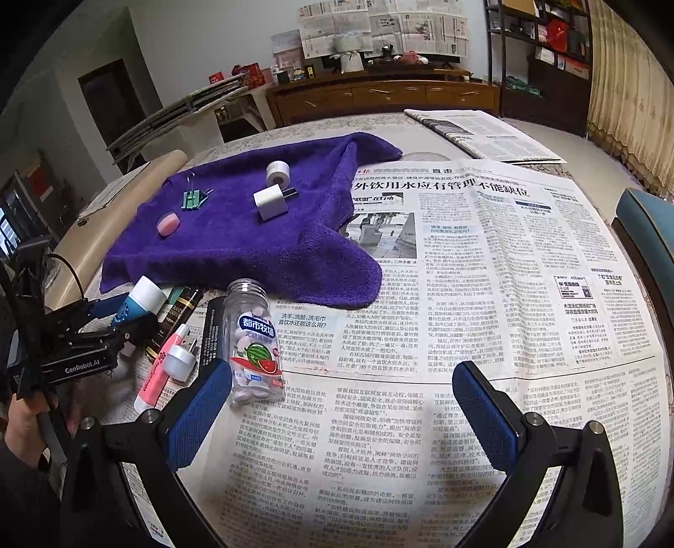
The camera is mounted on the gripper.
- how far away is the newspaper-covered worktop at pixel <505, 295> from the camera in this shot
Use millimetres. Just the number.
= 161
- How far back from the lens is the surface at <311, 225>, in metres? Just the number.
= 0.177
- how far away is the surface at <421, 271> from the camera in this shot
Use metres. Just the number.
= 0.189
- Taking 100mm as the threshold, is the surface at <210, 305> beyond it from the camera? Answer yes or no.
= yes
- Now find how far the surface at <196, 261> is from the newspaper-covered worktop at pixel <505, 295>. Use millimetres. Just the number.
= 245
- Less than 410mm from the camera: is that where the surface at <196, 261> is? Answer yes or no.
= yes
